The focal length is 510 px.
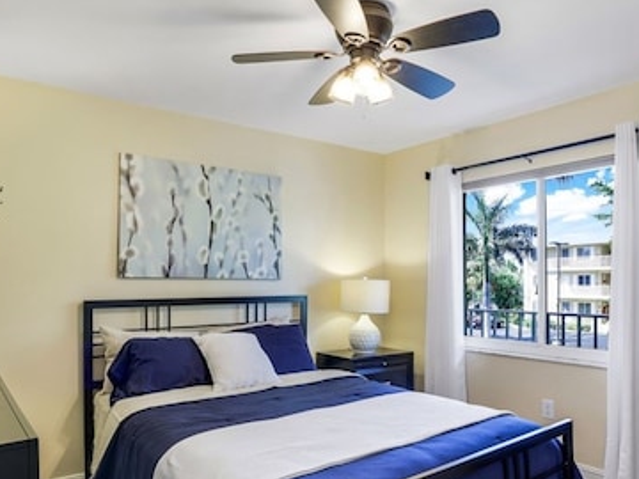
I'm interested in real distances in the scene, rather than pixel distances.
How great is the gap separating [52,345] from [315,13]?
95.2 inches

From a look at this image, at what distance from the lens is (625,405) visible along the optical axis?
113 inches

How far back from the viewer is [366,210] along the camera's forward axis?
473cm

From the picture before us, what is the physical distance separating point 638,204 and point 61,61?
11.0ft

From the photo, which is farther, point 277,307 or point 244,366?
point 277,307

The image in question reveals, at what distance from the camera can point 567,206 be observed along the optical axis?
362cm

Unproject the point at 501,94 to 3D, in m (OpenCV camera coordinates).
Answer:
(1.17, -0.91, 3.40)

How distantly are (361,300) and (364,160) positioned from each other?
53.6 inches

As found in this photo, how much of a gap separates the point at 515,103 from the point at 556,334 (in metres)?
1.63

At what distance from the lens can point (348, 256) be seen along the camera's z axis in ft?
14.9

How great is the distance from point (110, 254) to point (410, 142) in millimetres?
2624

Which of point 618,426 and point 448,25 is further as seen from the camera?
point 618,426

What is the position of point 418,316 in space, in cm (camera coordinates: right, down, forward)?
(86, 69, 445)

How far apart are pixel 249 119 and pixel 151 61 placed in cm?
105

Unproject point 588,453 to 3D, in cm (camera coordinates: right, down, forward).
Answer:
(177, 142, 326)

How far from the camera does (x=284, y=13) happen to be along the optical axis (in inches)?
94.4

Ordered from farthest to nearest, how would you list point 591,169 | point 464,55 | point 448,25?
1. point 591,169
2. point 464,55
3. point 448,25

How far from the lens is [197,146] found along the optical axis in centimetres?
378

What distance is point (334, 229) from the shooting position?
4489mm

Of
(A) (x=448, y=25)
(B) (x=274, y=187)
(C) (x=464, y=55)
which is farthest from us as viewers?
(B) (x=274, y=187)

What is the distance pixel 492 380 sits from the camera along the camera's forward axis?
3829 mm

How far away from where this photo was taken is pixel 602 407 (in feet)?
10.5

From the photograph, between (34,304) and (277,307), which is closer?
(34,304)
